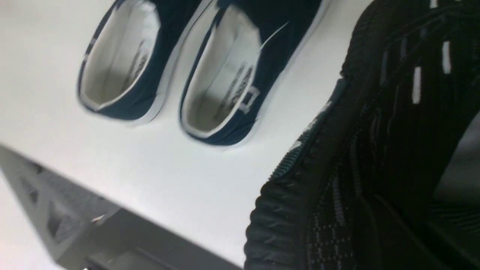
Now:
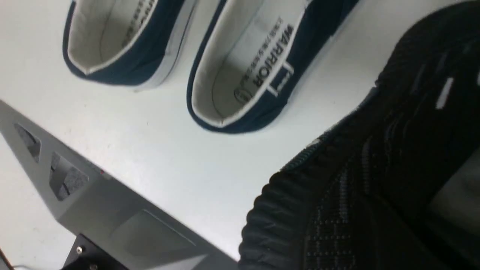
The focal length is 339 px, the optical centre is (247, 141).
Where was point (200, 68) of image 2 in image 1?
[187, 97]
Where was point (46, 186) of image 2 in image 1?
[44, 231]
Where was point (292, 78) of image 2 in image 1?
[258, 98]
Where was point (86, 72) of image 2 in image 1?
[96, 109]
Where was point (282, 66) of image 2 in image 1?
[249, 90]
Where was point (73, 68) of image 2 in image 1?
[85, 107]
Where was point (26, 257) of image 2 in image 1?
out of view
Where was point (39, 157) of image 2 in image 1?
[38, 203]
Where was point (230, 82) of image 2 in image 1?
[210, 109]
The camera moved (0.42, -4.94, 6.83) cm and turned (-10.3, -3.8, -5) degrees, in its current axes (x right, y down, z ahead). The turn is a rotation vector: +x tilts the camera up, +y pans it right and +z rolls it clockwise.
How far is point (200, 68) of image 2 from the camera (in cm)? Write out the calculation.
In image 1: (187, 97)
Lens distortion: small
Corrected for the turn = (187, 97) rotated by (10.3, 3.8, 5) degrees = (215, 29)
Parallax in y = 29 - 68 = -39 px
Pixels from centre = 29 - 141 = -112 px
Depth = (focal length * move down - pixels from centre * move ahead) / parallax = (339 * (-4.94) - (-112) * 6.83) / (-39) = (-1674.66 - (-764.96)) / (-39) = -909.7 / (-39) = 23.3 cm
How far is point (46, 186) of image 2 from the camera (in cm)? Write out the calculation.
In image 1: (44, 231)
Lens distortion: small
Corrected for the turn = (44, 231) rotated by (10.3, 3.8, 5) degrees = (74, 150)
Parallax in y = 150 - 186 = -36 px
Pixels from centre = 150 - 141 = 9 px
Depth = (focal length * move down - pixels from centre * move ahead) / parallax = (339 * (-4.94) - 9 * 6.83) / (-36) = (-1674.66 - 61.47) / (-36) = -1736.13 / (-36) = 48.2 cm
